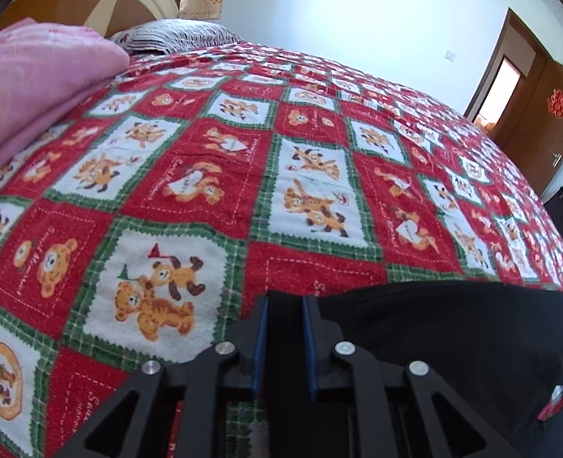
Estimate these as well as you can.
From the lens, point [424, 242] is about 19.0 cm away.
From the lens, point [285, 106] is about 32.2 cm away.
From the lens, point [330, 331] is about 8.1 cm away.
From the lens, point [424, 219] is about 21.4 cm away.
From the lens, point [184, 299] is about 11.6 cm away.
